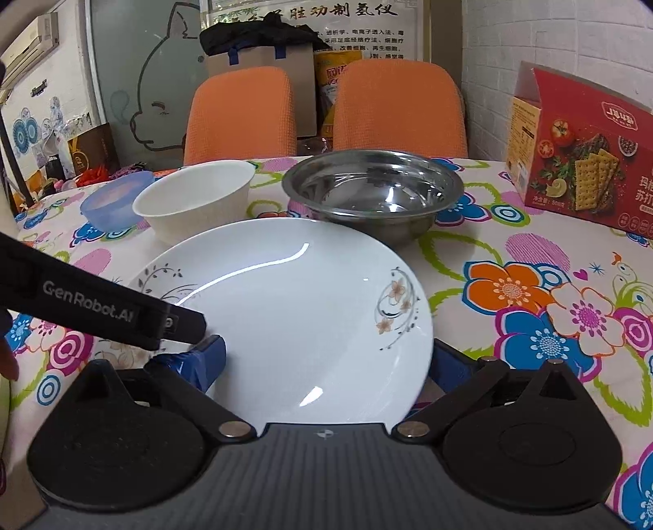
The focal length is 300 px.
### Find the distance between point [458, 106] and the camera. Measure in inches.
28.0 in

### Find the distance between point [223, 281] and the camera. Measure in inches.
7.8 in

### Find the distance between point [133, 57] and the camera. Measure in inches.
41.1 in

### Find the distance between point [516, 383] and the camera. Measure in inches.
3.0 in

